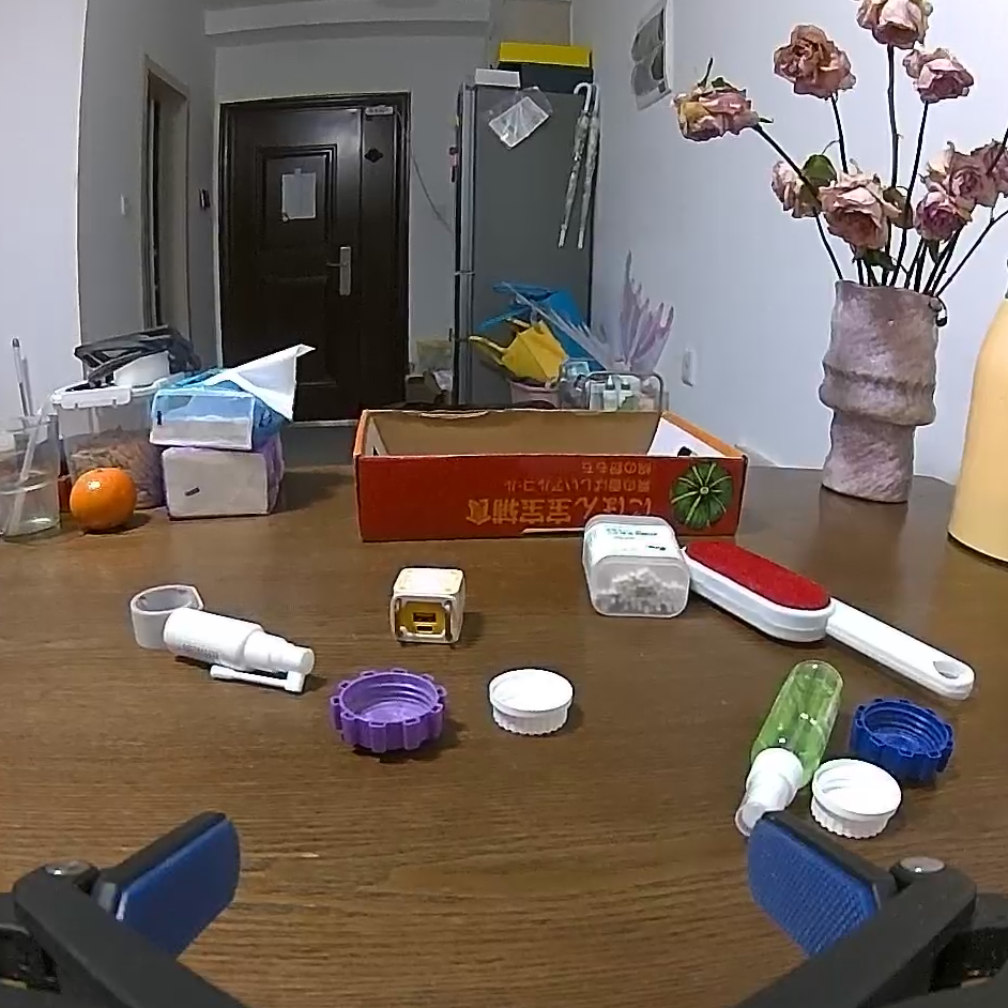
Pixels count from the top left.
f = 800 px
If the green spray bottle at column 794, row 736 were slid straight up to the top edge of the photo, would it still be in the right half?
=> yes
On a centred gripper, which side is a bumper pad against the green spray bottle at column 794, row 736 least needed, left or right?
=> left
